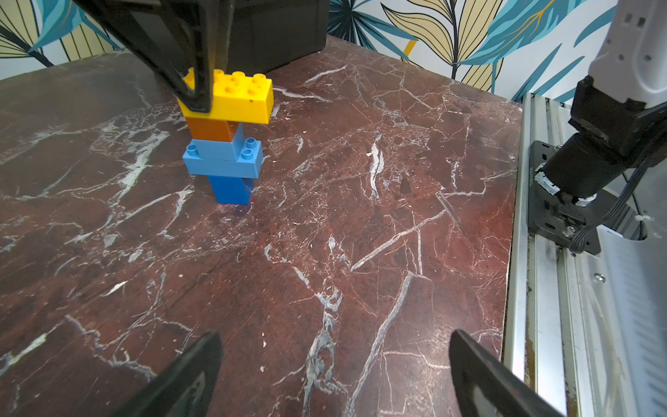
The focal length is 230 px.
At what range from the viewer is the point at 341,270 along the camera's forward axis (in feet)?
0.733

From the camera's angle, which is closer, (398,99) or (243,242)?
(243,242)

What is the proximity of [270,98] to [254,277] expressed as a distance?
14.3cm

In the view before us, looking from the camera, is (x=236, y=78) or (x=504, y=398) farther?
(x=236, y=78)

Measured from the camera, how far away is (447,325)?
0.204 metres

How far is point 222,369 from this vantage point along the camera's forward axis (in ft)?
0.550

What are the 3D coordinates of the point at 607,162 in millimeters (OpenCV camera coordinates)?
(302, -46, 256)

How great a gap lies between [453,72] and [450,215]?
18.42 inches

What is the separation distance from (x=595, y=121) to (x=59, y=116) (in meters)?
0.636

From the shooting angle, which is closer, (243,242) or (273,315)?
(273,315)

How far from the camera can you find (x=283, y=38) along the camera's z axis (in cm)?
43.4

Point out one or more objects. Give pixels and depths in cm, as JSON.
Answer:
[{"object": "orange block", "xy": [210, 129], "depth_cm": 18.8}, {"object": "wider light blue crossbar", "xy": [221, 165], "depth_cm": 21.4}, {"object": "dark blue stem", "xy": [231, 188], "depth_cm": 23.8}, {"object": "yellow bar", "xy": [235, 98], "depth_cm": 16.8}, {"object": "marble table", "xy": [360, 234], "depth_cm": 25.1}]

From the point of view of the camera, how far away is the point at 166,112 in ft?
1.112

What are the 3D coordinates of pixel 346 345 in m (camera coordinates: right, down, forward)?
(0.011, 0.104, 0.186)

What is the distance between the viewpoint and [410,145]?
357mm

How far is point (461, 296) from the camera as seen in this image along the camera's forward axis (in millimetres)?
222

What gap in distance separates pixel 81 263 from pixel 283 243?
17.0 centimetres

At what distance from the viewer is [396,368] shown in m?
0.180
